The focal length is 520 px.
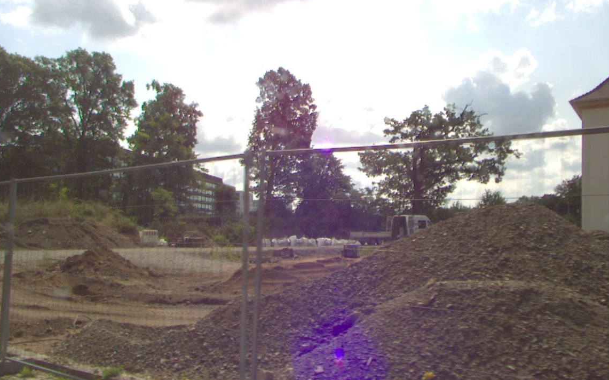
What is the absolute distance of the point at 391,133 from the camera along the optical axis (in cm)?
7285

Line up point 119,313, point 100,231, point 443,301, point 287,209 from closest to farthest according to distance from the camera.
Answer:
point 443,301, point 119,313, point 100,231, point 287,209

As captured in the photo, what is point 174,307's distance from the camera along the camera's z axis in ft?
39.9

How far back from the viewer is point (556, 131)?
102 inches

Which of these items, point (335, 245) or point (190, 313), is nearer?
point (190, 313)

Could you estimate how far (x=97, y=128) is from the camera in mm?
79519

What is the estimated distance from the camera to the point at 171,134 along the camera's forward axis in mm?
70332

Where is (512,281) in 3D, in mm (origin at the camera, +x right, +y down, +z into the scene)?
(2276, 967, 5608)

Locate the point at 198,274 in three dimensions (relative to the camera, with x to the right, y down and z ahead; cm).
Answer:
(-451, 351, 2258)

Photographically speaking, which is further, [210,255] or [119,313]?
[210,255]

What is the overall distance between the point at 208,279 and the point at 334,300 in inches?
591

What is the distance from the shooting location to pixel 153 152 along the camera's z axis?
71.9 metres

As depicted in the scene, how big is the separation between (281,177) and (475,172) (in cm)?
2460

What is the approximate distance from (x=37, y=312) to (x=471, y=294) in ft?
30.7

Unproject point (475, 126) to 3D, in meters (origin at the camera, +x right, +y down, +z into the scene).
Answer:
(23.53, -8.42, 71.61)

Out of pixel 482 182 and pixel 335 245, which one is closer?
pixel 335 245

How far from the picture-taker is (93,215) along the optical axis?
38.5 metres

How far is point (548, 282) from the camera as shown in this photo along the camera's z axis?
6.25 metres

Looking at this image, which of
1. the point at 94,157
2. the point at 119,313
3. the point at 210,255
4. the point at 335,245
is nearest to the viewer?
the point at 119,313

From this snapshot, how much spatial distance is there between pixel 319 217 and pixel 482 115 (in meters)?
23.6

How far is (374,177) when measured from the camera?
71.8m

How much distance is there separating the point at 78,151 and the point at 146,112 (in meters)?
10.4

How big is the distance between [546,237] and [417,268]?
1939 millimetres
